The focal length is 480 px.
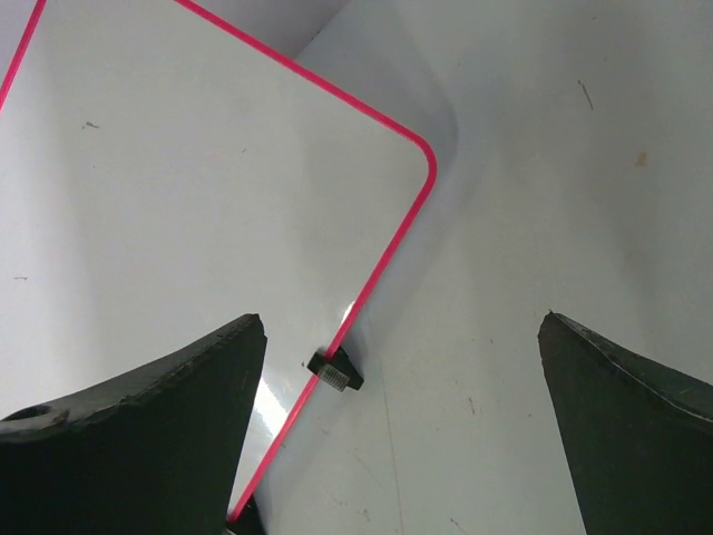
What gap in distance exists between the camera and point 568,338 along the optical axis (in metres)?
0.118

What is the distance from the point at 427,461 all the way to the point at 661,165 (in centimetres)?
20.5

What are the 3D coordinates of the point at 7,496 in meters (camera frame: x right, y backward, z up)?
(-0.040, -0.058, -0.026)

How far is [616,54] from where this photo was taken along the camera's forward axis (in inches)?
10.14

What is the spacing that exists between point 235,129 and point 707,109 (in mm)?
279

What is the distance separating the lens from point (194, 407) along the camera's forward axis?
4.06 inches

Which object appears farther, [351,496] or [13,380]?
[13,380]

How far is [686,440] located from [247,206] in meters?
0.308

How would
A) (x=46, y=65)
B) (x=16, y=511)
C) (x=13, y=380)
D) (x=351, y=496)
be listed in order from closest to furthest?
(x=16, y=511)
(x=351, y=496)
(x=46, y=65)
(x=13, y=380)

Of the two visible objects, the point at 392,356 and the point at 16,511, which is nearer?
the point at 16,511

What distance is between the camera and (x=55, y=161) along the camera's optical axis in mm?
363

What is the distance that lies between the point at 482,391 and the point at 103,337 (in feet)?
0.927

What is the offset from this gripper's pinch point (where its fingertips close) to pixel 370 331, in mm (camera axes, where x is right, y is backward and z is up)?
(-4, -200, -29)

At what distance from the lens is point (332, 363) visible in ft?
1.102

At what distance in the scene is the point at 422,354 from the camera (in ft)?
0.997

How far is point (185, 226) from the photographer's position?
0.351 meters

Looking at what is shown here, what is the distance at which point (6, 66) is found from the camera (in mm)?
626

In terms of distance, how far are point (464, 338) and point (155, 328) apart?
227 millimetres

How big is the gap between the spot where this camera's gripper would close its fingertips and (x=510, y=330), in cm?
13.4

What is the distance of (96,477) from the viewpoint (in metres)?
0.072

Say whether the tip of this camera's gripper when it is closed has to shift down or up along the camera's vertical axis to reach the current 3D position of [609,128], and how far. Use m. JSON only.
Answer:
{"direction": "up", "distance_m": 0.094}

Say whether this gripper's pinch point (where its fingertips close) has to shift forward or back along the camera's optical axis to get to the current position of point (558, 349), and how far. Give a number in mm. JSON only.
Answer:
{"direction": "back", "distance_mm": 23}

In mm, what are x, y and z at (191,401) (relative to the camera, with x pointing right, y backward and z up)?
(-34, -101, -28)

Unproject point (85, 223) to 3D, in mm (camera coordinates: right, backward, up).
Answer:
(-195, -365, 32)

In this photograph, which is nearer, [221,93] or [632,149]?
[632,149]

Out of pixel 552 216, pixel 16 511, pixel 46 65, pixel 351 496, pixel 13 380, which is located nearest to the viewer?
pixel 16 511

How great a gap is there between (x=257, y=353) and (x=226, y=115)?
0.237m
